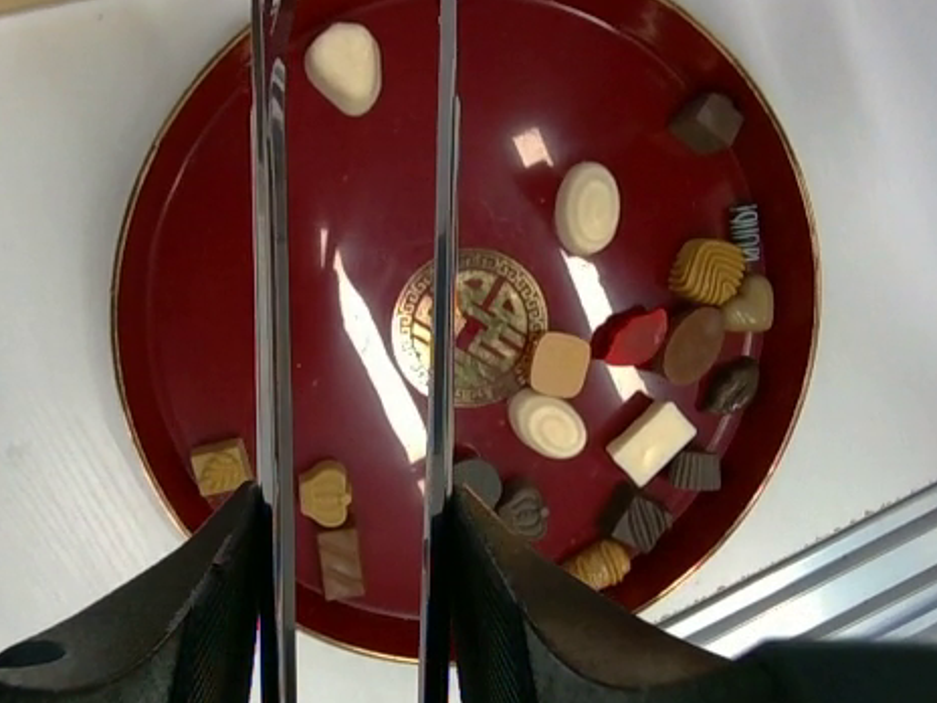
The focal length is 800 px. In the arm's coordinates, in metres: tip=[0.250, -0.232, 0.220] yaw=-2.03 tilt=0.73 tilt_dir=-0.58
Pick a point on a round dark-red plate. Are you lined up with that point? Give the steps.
Round dark-red plate: pixel (578, 61)
Going straight down, the gripper lands at: (308, 378)
Error right in the image ≈ 0.114 m
Error up in the image ≈ 0.135 m
Image right, in the arm's axes = (cos(yaw), sin(yaw)) = (cos(-2.03), sin(-2.03)) = (-0.443, -0.896)
Image up, in the arm's axes = (-sin(yaw), cos(yaw)) = (0.896, -0.443)
Move = error right × image right + error up × image up = 0.114 × (-0.443, -0.896) + 0.135 × (0.896, -0.443) = (0.070, -0.162) m
Target = tip + move = (0.250, -0.232) + (0.070, -0.162) = (0.320, -0.394) m
Distance to move = √(0.070² + (-0.162)²) = 0.176 m
Lined up (within 0.02 m)? 0.176 ≥ 0.02, so no
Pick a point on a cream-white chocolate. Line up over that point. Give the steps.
Cream-white chocolate: pixel (663, 433)
Going straight down, the gripper lands at: (308, 378)
Error right in the image ≈ 0.157 m
Error up in the image ≈ -0.024 m
Image right, in the arm's axes = (cos(yaw), sin(yaw)) = (cos(-2.03), sin(-2.03)) = (-0.443, -0.896)
Image up, in the arm's axes = (-sin(yaw), cos(yaw)) = (0.896, -0.443)
Move = error right × image right + error up × image up = 0.157 × (-0.443, -0.896) + (-0.024) × (0.896, -0.443) = (-0.091, -0.130) m
Target = tip + move = (0.250, -0.232) + (-0.091, -0.130) = (0.159, -0.362) m
Distance to move = √((-0.091)² + (-0.130)²) = 0.159 m
Lined up already (within 0.02 m)? 0.159 ≥ 0.02, so no
